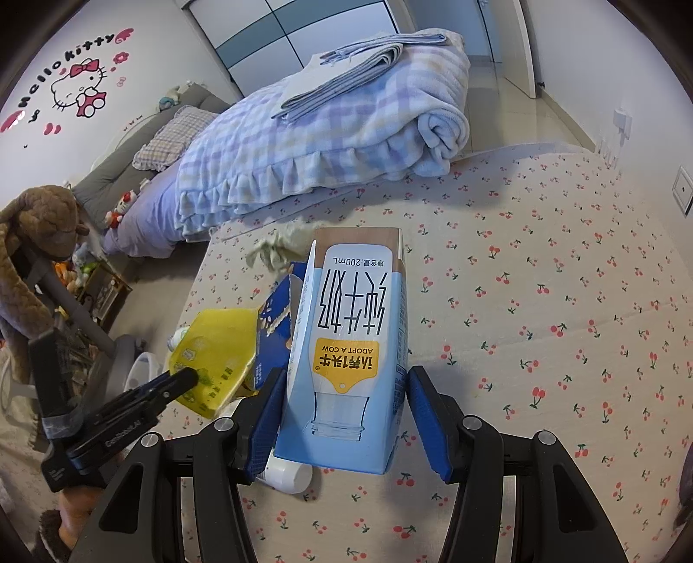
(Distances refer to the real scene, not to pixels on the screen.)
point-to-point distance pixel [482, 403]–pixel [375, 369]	14 cm
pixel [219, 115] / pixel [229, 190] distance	34 cm
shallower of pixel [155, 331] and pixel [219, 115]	pixel [219, 115]
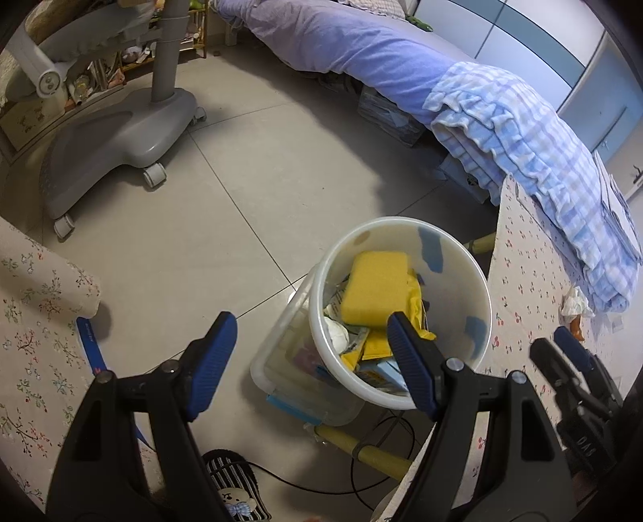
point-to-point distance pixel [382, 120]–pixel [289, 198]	53 cm
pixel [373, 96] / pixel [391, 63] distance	27 cm
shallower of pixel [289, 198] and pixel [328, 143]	pixel [289, 198]
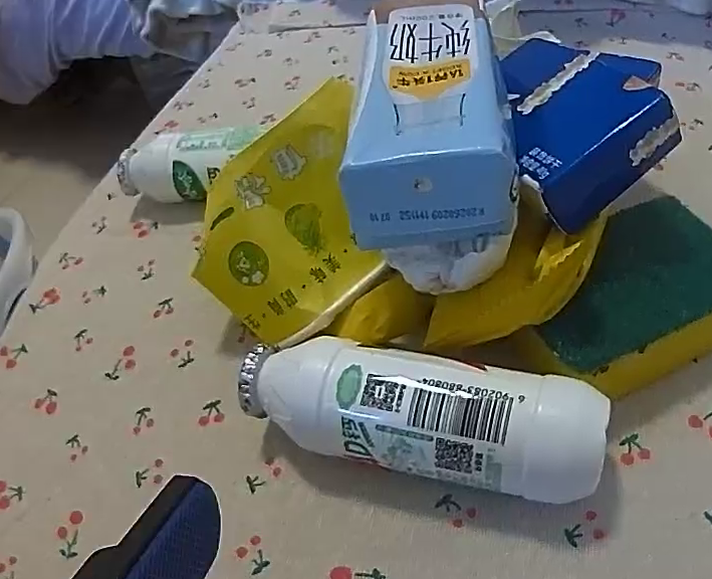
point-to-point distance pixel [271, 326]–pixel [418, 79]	10 cm
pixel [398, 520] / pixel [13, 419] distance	18 cm
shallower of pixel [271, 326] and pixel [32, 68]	pixel [271, 326]
